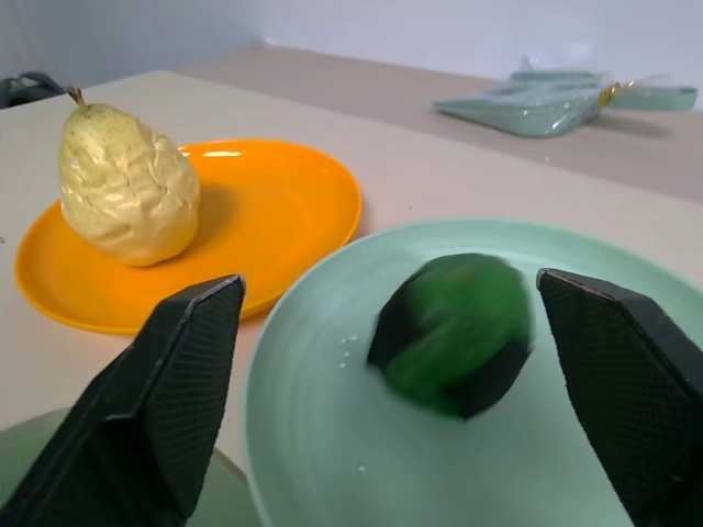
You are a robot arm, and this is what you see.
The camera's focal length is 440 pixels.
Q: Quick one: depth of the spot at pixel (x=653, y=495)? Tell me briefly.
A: The camera is 0.064 m from the spot at pixel (x=653, y=495).
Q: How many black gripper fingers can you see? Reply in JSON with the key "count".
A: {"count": 2}
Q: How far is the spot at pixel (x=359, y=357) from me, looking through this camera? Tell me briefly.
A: Depth: 0.180 m.
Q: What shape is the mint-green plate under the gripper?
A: Round, with a raised rim
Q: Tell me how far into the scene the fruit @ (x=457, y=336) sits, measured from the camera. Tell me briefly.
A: I'd say 0.139 m.
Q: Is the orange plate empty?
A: No, a wrinkled, pale yellow fruit is sitting on it.
